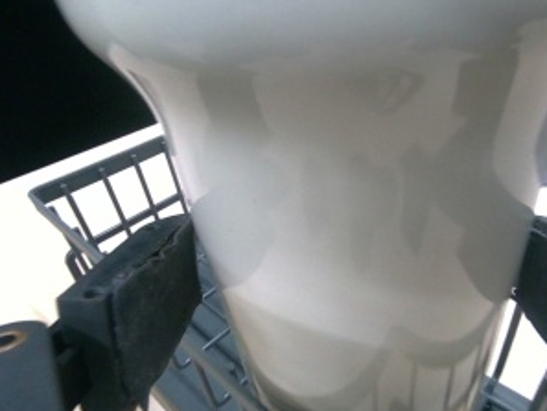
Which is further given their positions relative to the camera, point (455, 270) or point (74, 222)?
point (74, 222)

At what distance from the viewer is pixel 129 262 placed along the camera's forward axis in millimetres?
91

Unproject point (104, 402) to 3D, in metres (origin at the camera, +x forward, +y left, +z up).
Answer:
(0.084, 0.033, -0.039)

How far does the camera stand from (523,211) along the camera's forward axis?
5.9cm

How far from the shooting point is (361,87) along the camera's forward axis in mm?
40

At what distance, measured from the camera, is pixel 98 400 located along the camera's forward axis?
0.08 m

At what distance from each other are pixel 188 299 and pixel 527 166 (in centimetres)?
8.7

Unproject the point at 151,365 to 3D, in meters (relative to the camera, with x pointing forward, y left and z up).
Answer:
(0.092, 0.027, -0.036)

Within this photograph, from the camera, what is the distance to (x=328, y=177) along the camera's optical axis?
0.05m

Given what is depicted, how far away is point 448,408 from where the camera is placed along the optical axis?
0.08 meters

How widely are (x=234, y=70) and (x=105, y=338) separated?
2.38 inches

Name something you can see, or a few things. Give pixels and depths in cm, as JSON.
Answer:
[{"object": "tumbler", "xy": [345, 214], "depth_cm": 5.2}]

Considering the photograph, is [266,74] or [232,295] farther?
[232,295]

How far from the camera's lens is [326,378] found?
0.239 ft

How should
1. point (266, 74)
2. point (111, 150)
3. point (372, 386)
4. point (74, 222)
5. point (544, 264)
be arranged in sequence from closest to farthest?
point (266, 74)
point (372, 386)
point (544, 264)
point (74, 222)
point (111, 150)

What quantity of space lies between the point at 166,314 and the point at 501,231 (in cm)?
7.6

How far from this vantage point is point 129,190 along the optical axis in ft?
1.35
